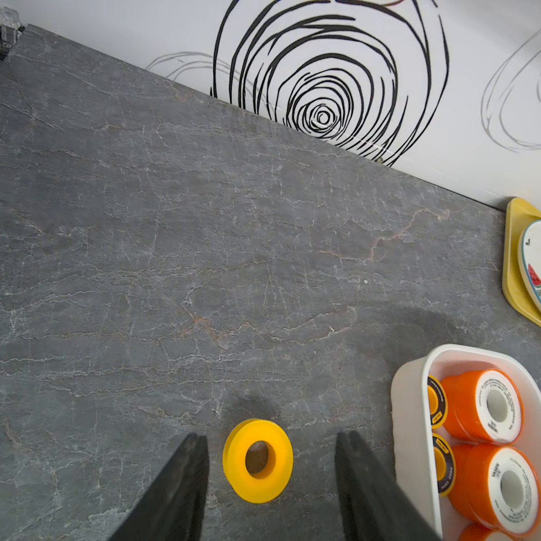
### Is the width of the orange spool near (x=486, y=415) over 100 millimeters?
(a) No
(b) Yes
(a)

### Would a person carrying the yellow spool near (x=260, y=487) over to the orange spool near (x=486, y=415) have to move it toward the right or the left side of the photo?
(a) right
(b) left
(a)

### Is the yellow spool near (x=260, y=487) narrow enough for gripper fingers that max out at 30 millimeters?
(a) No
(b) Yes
(a)

